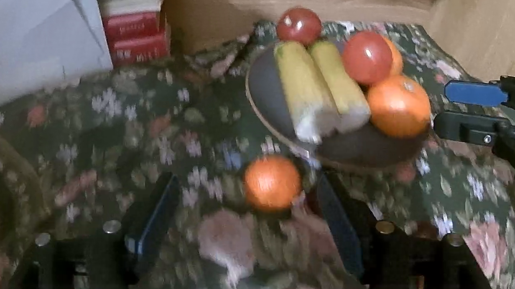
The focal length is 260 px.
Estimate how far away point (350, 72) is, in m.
0.213
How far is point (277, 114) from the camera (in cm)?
21.8
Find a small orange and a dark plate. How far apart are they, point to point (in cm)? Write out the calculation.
Small orange: at (272, 183), depth: about 15.2 cm
Dark plate: at (270, 95), depth: about 23.6 cm
Difference across the image: about 5.8 cm
Depth difference = 23.6 - 15.2 = 8.4 cm
Distance = sqrt(difference across the image^2 + depth difference^2) = sqrt(5.8^2 + 8.4^2) = 10.2 cm
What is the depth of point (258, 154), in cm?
20.3
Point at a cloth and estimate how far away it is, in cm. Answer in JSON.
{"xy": [124, 124], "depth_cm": 20.6}
